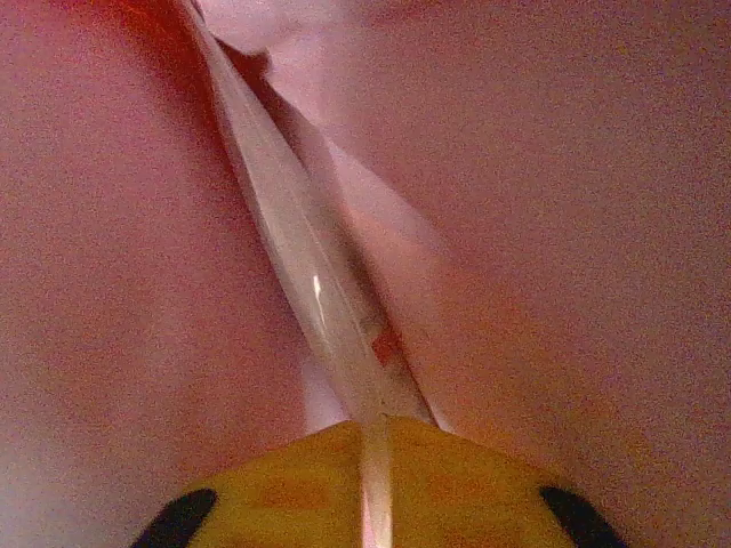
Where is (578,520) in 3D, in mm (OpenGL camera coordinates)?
(27, -30, -56)

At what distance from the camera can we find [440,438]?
0.079m

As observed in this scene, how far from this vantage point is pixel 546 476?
6.7 centimetres

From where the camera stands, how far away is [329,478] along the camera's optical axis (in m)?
0.067

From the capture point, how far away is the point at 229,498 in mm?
63

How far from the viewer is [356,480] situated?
0.069 m

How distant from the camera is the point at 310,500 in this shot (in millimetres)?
63

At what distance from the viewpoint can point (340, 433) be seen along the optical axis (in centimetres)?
8.3

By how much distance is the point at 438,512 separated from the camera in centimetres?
5.8

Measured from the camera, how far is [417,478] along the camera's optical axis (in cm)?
6.7
